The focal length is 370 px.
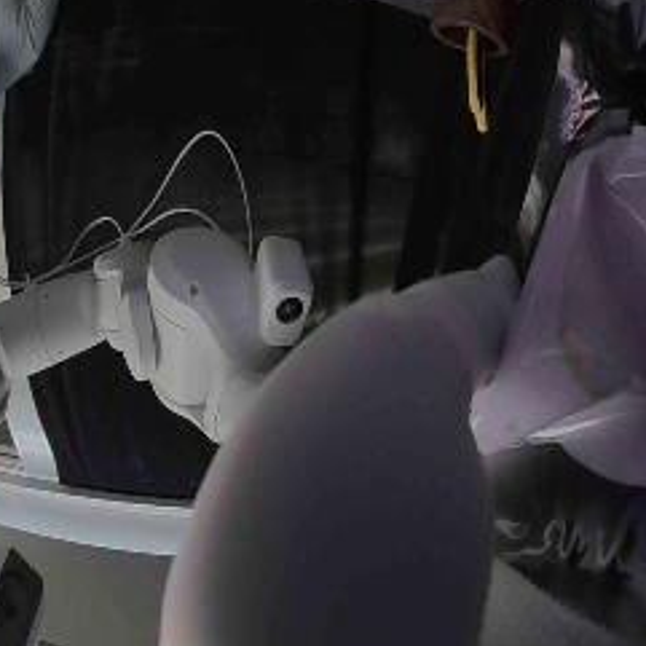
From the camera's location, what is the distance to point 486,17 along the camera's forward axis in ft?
0.93

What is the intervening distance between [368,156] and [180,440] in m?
1.10

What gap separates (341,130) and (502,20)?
84.5 cm

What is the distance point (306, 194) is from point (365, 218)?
0.655 feet

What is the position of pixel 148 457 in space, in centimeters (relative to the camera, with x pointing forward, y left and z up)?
(146.8, 76.0, -42.2)

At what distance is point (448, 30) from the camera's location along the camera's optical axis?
0.33 metres

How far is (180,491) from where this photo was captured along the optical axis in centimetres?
154.7

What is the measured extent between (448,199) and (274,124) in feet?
1.91

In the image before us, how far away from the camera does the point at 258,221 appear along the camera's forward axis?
3.971ft

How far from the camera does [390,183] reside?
1.13 meters

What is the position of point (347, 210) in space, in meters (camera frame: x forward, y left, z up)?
(1.175, -0.070, 0.291)

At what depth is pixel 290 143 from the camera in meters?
1.12

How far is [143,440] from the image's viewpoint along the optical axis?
143.4cm

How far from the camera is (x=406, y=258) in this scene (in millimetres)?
1227

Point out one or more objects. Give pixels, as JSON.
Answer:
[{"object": "pale translucent sheet face mask", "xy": [636, 314]}]
